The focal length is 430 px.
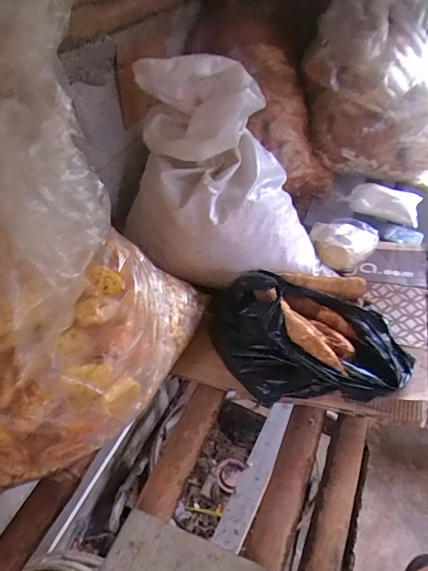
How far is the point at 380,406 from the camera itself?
65.0cm

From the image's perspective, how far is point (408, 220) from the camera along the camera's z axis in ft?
3.582

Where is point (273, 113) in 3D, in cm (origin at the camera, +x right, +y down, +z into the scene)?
(15.3, -44.5, 110.3)

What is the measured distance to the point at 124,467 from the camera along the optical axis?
5.076ft

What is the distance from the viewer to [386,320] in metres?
0.787

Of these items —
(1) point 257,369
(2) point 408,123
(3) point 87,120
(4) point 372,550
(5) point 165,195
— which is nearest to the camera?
(1) point 257,369

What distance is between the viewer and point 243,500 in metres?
0.943

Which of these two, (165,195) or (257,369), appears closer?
(257,369)

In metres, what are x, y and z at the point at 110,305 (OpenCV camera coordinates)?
(-0.138, 0.026, 0.566)

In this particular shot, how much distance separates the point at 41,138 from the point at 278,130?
2.549 feet

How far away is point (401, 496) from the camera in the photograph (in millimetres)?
1444

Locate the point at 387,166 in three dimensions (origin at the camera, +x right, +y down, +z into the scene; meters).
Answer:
(0.460, -0.317, 1.135)

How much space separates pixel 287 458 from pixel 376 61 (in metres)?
0.908

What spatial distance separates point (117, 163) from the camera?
1.052 metres

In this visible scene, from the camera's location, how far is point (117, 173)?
1.050m

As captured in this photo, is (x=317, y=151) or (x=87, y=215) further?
(x=317, y=151)

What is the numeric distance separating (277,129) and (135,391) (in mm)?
806

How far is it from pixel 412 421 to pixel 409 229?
0.558m

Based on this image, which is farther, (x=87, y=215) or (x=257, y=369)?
(x=257, y=369)

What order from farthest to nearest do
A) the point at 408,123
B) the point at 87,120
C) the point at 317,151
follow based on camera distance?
the point at 317,151 → the point at 408,123 → the point at 87,120

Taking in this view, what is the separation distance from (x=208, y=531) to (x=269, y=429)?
654 mm

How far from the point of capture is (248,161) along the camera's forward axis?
2.763 ft

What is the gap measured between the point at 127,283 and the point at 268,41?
2.906 feet
